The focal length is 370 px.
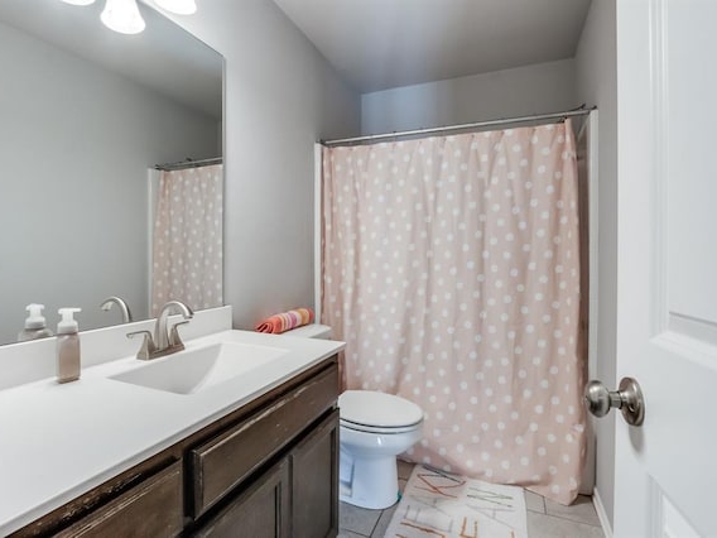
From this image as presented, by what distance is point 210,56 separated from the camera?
153 centimetres

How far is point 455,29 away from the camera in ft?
7.05

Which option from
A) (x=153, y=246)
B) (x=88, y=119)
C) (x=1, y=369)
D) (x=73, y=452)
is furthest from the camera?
(x=153, y=246)

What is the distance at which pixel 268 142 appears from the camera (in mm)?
1875

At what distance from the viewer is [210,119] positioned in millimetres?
1545

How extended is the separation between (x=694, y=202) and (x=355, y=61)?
8.03ft

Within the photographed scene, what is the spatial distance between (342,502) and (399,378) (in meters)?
0.68

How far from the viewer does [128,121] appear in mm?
1227

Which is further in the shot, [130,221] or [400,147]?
[400,147]

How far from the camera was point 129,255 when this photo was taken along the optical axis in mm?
1239

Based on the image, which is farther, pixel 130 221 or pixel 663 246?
pixel 130 221

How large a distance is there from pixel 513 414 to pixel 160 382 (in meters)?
1.67

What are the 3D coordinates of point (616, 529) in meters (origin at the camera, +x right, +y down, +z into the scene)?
(0.43, 0.44, 0.64)

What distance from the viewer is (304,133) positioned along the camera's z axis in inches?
86.3

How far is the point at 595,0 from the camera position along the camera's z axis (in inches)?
71.8

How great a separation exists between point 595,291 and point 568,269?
15 centimetres

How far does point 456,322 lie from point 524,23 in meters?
1.71

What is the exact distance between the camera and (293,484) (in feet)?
3.66

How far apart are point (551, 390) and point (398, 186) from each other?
4.35 feet

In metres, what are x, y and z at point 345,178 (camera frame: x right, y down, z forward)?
(-0.08, -0.55, 2.27)

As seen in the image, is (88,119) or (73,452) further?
(88,119)

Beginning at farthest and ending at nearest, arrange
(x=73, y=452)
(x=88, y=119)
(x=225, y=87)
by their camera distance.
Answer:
1. (x=225, y=87)
2. (x=88, y=119)
3. (x=73, y=452)

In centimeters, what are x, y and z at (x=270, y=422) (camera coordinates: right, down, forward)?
(-24, 42, 100)
